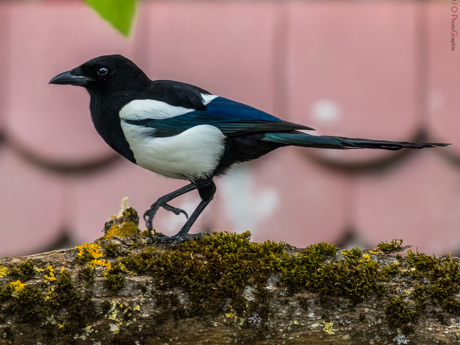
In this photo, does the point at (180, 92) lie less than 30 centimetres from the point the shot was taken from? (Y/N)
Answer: N
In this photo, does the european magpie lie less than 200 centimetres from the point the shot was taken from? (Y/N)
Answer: Y
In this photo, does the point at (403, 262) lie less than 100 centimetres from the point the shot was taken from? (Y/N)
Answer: Y
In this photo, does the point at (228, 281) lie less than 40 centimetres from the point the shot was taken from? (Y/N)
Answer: N
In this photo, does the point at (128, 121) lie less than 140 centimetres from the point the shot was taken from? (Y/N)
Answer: Y
